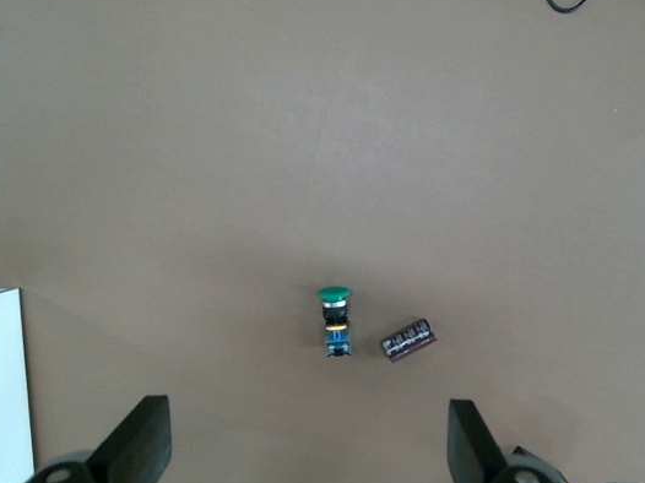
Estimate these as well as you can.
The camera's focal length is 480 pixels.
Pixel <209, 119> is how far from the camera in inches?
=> Around 22.6 inches
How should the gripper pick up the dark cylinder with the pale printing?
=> Close the jaws across its narrow sides, in line with its tilt, and grip gently so it doesn't roll.
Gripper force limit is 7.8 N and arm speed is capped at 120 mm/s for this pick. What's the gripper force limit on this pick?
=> The gripper force limit is 7.8 N.
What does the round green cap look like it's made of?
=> It looks like plastic.
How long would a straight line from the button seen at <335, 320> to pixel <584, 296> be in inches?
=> Around 12.1 inches
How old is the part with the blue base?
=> Can't tell its age from a photo.
